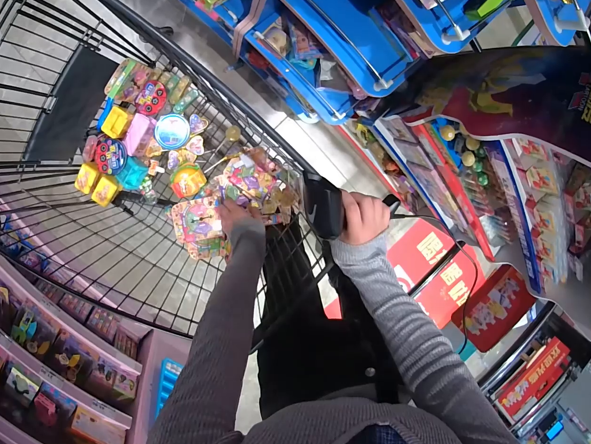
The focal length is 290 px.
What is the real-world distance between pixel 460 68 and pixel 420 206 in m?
0.796

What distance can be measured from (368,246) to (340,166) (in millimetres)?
953

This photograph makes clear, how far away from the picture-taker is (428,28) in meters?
0.317

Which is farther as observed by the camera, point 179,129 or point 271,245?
point 271,245

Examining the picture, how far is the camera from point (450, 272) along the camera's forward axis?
1.703m

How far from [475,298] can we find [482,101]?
0.748 metres

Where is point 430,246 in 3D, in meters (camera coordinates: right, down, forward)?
(0.792, 0.144, 1.574)

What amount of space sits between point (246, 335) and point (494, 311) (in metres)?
0.858

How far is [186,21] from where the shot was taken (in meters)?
0.894

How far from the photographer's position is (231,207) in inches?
25.14

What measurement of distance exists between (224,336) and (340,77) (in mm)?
733

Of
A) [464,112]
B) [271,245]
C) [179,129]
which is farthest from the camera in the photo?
[271,245]

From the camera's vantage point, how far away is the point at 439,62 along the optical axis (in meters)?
0.650

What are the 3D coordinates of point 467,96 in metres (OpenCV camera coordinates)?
(0.349, -0.249, 0.473)

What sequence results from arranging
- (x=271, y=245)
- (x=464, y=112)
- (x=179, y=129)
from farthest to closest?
1. (x=271, y=245)
2. (x=179, y=129)
3. (x=464, y=112)

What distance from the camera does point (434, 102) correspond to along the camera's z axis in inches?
21.91

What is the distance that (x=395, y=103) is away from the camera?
691 mm

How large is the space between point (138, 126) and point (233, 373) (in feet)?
1.907

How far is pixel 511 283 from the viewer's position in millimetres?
821

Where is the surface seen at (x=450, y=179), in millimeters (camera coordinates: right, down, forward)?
(406, -111, 680)

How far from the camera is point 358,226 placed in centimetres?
39.7
